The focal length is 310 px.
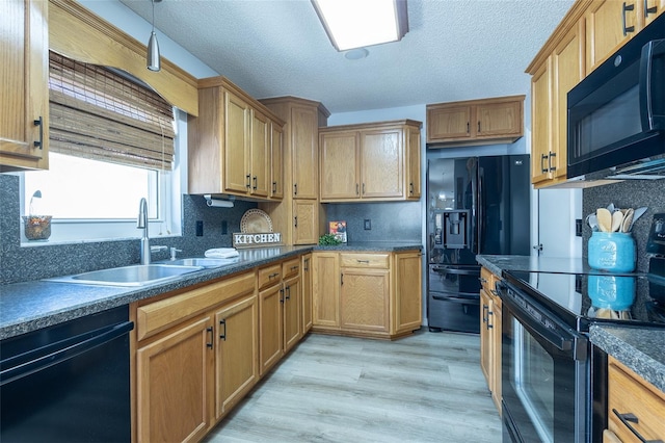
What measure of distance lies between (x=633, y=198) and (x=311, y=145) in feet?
8.46

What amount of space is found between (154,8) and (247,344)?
211 cm

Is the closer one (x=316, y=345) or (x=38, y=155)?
(x=38, y=155)

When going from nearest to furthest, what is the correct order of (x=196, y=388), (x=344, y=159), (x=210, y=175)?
(x=196, y=388) → (x=210, y=175) → (x=344, y=159)

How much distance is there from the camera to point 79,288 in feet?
3.90

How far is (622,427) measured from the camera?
0.67 m

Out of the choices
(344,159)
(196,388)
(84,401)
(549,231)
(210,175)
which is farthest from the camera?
(344,159)

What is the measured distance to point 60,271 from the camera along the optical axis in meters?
1.42

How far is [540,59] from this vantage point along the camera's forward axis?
183 centimetres

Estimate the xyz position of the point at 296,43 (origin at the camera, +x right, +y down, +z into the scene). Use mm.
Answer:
(-257, -1277, 2213)

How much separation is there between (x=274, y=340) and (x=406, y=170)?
204 centimetres

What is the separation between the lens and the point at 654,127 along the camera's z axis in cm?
86

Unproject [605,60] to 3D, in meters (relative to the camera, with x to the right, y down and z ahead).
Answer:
(1.09, -0.64, 1.24)

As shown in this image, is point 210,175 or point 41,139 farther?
point 210,175

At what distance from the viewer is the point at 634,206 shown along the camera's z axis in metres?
1.51

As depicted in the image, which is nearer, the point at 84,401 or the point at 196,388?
the point at 84,401

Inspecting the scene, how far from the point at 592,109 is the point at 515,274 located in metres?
0.73

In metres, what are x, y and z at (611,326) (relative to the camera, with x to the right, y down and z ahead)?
(0.68, 0.25, 0.75)

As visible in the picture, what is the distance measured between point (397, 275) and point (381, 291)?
216 millimetres

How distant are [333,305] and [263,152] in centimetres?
160

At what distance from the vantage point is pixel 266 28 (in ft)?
6.71

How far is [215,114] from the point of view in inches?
87.4

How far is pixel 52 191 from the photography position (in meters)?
1.54
